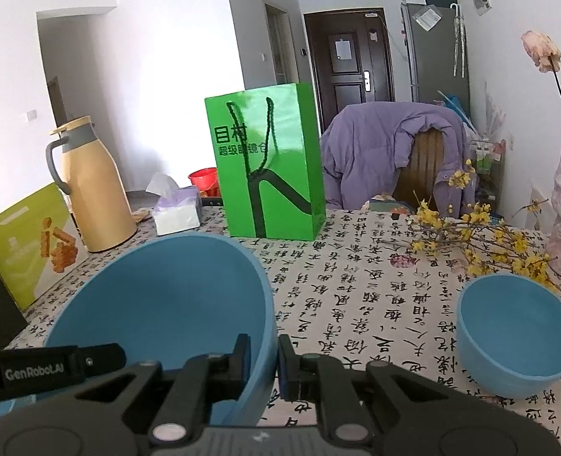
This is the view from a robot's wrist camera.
(1) Is pixel (224, 157) more than 100 cm from where the picture was taken?
Solution: No
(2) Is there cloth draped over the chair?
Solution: Yes, there is.
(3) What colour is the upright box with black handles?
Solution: The box is bright green.
(4) Report the depth value at the smaller blue bowl at (515, 333). Use a full sentence.
Solution: The distance from the camera to the smaller blue bowl at (515, 333) is 27.8 cm.
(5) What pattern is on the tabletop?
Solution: Dark speckles, like granite
